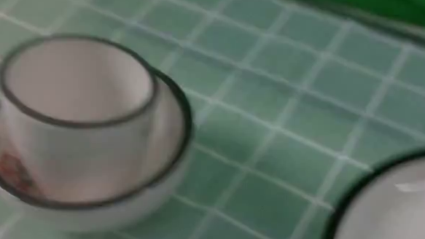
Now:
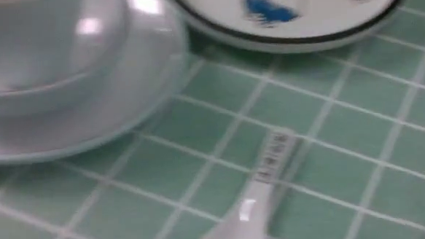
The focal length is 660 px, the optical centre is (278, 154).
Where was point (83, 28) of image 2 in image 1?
out of view
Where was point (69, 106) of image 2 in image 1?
out of view
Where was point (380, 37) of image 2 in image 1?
out of view
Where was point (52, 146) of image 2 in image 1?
out of view
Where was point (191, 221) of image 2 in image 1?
out of view
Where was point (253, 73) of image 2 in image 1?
out of view
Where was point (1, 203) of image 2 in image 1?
out of view
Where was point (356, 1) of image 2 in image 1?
out of view
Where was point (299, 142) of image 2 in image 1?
out of view
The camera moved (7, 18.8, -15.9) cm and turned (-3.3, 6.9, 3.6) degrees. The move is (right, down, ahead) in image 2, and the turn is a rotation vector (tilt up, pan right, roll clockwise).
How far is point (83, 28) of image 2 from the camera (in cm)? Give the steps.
In image 1: out of view, so can't triangulate
Estimated depth: about 41.4 cm
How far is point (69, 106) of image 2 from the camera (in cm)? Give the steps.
In image 1: out of view, so can't triangulate
Estimated depth: about 39.6 cm
